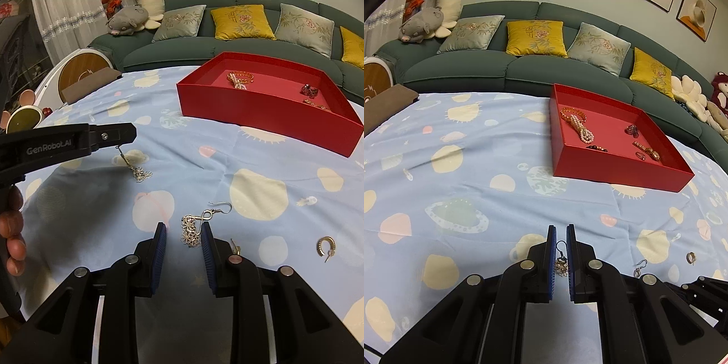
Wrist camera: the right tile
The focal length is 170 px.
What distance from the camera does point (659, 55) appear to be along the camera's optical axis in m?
1.03

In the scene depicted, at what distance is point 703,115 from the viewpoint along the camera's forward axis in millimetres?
1021

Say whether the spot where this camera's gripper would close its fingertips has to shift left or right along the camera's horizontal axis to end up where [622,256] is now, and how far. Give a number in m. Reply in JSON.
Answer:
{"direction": "right", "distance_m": 0.066}

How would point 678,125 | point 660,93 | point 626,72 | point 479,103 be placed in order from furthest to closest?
point 626,72
point 660,93
point 678,125
point 479,103

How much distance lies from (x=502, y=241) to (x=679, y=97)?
159.2cm

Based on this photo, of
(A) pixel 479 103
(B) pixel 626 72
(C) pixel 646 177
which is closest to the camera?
(C) pixel 646 177

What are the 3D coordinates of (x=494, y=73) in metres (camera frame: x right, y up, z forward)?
(-0.273, 0.547, 0.731)

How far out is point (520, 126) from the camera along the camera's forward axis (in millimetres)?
273

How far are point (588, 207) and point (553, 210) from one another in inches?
1.65

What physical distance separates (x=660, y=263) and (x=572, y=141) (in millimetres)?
221

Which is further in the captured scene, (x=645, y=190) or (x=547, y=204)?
(x=645, y=190)

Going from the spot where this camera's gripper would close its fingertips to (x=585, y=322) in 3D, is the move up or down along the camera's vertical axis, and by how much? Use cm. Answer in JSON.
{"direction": "down", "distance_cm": 8.0}

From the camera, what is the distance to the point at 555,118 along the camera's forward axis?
24.9cm

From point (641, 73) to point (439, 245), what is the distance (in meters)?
1.48

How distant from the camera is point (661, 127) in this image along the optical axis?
89.2 cm

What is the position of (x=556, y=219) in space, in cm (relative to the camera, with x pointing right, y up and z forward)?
(1.0, -3.8, 17.6)

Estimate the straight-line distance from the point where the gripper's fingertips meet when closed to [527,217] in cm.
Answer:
5.4

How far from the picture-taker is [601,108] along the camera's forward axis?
376 millimetres

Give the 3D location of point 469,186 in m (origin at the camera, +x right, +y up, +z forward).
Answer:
(-0.087, -0.004, 0.183)

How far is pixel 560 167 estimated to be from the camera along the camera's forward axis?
0.665ft

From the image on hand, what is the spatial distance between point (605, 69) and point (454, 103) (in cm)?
112.2

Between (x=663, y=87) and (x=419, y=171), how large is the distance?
151.2cm

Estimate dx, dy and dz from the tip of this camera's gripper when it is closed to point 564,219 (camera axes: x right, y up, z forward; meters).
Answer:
(0.007, 0.000, 0.048)

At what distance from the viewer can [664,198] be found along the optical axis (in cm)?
23.2

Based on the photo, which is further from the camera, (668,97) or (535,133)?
(668,97)

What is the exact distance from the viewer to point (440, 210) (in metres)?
0.15
